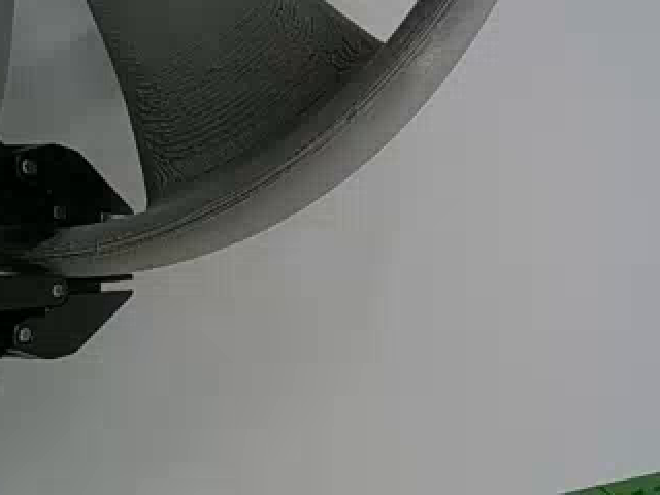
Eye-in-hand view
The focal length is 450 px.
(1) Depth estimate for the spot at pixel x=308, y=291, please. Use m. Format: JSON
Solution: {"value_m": 0.228}
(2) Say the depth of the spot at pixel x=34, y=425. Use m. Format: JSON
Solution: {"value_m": 0.232}
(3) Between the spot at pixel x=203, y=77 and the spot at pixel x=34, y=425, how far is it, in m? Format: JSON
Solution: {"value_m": 0.220}
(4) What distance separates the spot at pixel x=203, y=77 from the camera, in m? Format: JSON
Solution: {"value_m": 0.125}
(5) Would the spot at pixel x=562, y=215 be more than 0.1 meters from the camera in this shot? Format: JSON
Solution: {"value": true}
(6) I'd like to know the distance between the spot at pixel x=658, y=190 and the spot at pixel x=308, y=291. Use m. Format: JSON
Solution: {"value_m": 0.178}
